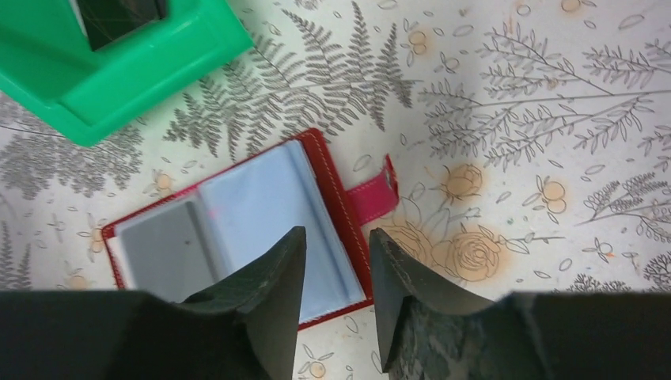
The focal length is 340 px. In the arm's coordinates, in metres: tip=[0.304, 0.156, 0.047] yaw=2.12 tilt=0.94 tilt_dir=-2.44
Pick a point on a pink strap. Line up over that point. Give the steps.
Pink strap: at (373, 195)
Going straight down, the gripper lands at: (352, 231)
Error right in the picture: about 0.011 m
Error up in the picture: about 0.019 m
Picture right, in the arm's axes = (cos(yaw), sin(yaw)) = (cos(2.12), sin(2.12)) = (-0.522, 0.853)
Picture up, in the arm's axes = (-sin(yaw), cos(yaw)) = (-0.853, -0.522)
Move = error right * picture right + error up * picture up = 0.011 * (-0.522, 0.853) + 0.019 * (-0.853, -0.522) = (-0.022, -0.001) m
New position = tip + move = (0.304, 0.156) + (-0.022, -0.001) = (0.282, 0.155) m
Length of the move = sqrt((-0.022)^2 + (-0.001)^2) = 0.022 m
Lined up to begin with (within 0.02 m)? 0.022 >= 0.02, so no
